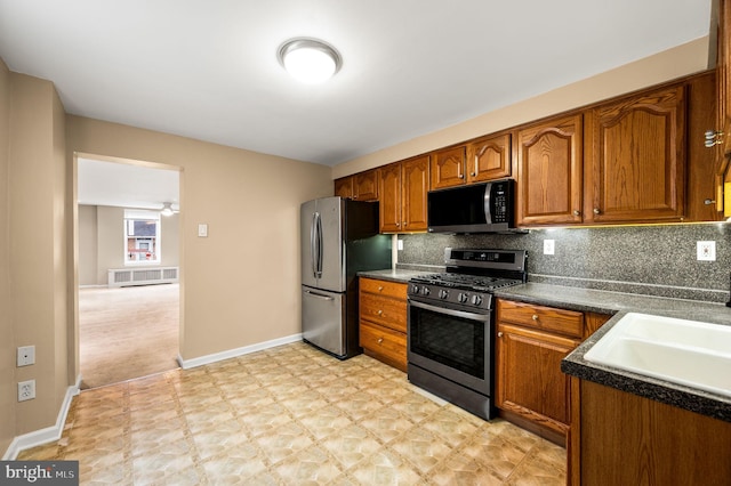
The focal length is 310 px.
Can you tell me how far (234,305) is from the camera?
11.1 feet

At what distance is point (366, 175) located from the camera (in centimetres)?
369

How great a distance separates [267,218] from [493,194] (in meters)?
2.48

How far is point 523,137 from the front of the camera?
2.30m

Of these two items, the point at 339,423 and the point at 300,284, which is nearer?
the point at 339,423

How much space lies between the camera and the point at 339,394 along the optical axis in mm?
2537

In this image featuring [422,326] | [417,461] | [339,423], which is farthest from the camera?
[422,326]

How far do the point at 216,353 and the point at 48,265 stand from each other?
66.0 inches

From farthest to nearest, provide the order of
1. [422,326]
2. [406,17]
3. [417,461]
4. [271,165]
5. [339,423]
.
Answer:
[271,165], [422,326], [339,423], [417,461], [406,17]

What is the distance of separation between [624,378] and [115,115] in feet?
11.6

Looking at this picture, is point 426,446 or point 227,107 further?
point 227,107

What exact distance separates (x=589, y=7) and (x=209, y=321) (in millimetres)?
3706

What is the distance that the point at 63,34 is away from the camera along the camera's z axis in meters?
1.58

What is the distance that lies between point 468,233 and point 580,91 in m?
1.27

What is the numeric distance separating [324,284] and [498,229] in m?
1.91

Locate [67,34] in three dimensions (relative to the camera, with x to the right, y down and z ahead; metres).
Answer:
(-1.51, -1.06, 1.58)

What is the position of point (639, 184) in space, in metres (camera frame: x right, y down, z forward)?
(1.59, -0.34, 1.80)

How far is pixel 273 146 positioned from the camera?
11.2ft

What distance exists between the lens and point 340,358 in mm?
3254

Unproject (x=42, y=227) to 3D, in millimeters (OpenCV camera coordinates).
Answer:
(-2073, -99, 1994)

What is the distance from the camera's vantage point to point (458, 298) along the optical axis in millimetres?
2301

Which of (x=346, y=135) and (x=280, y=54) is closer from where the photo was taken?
(x=280, y=54)

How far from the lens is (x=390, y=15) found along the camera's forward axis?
1.45m
